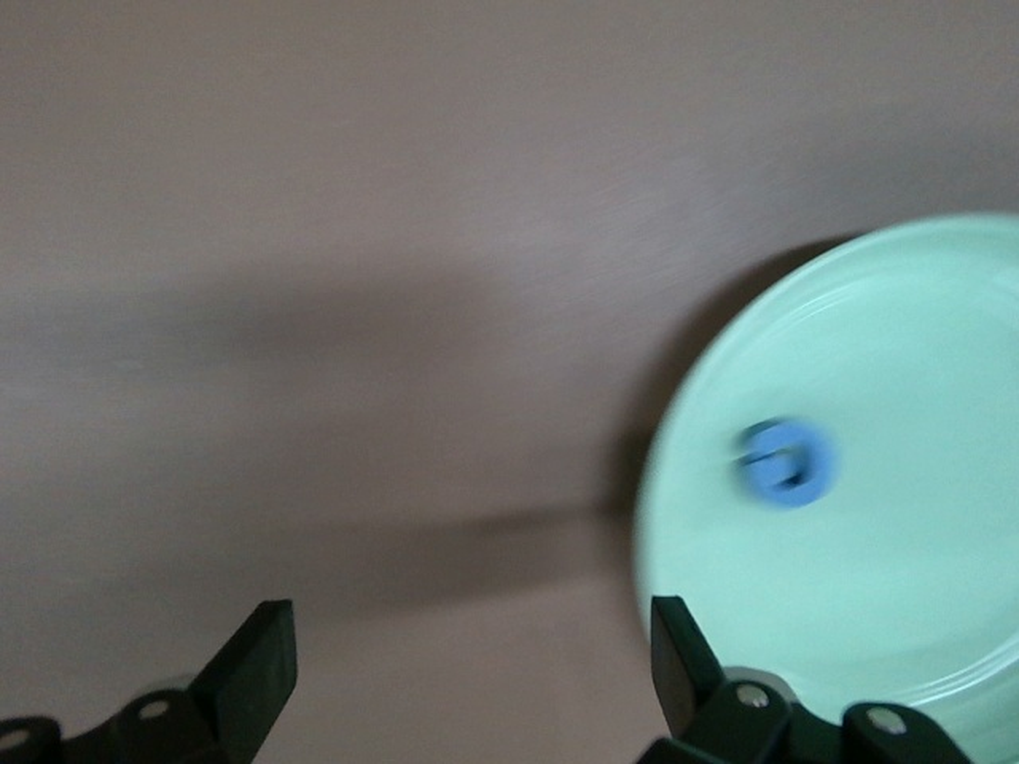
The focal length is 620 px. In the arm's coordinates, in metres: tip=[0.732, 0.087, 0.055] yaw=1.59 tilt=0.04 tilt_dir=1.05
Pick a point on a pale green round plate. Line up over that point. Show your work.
Pale green round plate: pixel (871, 592)
Going straight down, the gripper lands at: (475, 530)
Gap right in the picture ≈ 0.144 m
Gap up in the picture ≈ -0.027 m
Picture right, in the arm's axes = (cos(yaw), sin(yaw)) = (cos(1.59), sin(1.59)) = (-0.019, 1.000)
Picture up, in the arm's axes = (-sin(yaw), cos(yaw)) = (-1.000, -0.019)
Move = gap right × picture right + gap up × picture up = 0.144 × (-0.019, 1.000) + (-0.027) × (-1.000, -0.019) = (0.024, 0.145) m
New position = tip + move = (0.732, 0.087) + (0.024, 0.145) = (0.756, 0.232) m
Length of the move = √(0.024² + 0.145²) = 0.147 m
Lined up before moving (within 0.02 m)? 0.147 ≥ 0.02, so no
